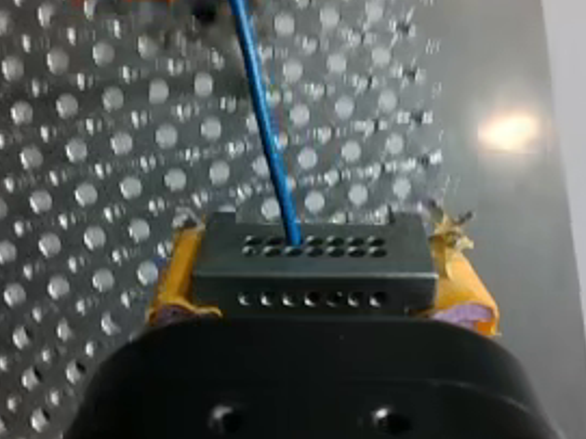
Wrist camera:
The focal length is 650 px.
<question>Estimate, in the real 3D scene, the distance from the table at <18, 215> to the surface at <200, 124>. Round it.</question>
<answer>9 cm</answer>
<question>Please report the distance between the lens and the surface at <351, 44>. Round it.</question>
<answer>It's roughly 31 cm from the lens.</answer>
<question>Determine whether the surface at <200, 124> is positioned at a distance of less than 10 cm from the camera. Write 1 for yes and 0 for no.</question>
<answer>0</answer>
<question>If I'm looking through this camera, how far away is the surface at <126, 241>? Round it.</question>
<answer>Roughly 30 cm.</answer>
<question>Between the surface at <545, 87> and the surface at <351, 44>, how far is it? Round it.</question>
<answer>It's about 10 cm.</answer>
